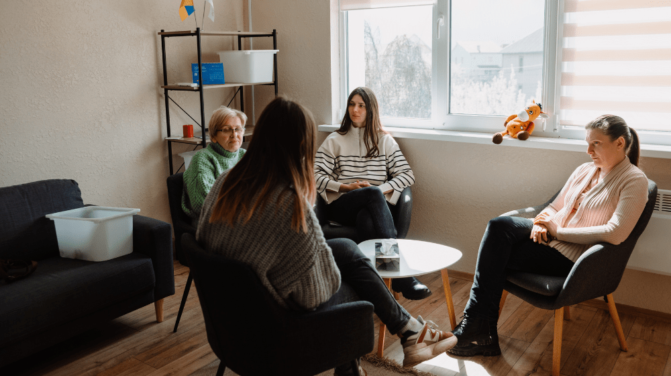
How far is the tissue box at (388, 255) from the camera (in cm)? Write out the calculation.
Opposite edges: (387, 239), (387, 271)
True size ≈ 13.7 cm
Apparent size = 271 − 239 = 32 px
Focal length ≈ 540 px
Distance from the camera = focal length × true size ÷ apparent size = 540 × 13.7 ÷ 32 = 231.2 cm
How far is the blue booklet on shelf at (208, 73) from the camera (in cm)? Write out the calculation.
Opposite edges: (192, 74), (223, 73)
True size ≈ 20.6 cm
Apparent size = √((223 − 192)² + (74 − 73)²) = 31 px
Distance from the camera = focal length × true size ÷ apparent size = 540 × 20.6 ÷ 31 = 358.8 cm
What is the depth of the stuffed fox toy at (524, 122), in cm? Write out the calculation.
Opposite edges: (497, 144), (538, 103)
True size ≈ 33.1 cm
Apparent size = √((538 − 497)² + (144 − 103)²) = 58 px
Distance from the camera = focal length × true size ÷ apparent size = 540 × 33.1 ÷ 58 = 308.2 cm
